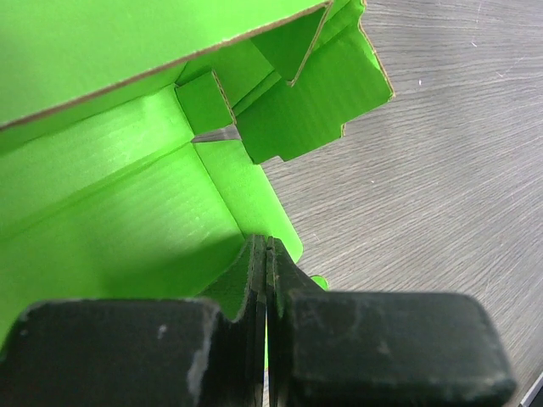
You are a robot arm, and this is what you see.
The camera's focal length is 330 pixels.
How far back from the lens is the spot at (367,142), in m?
0.202 m.

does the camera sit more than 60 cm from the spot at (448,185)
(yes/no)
No.

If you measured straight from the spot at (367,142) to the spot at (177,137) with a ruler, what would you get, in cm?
11.9 cm.

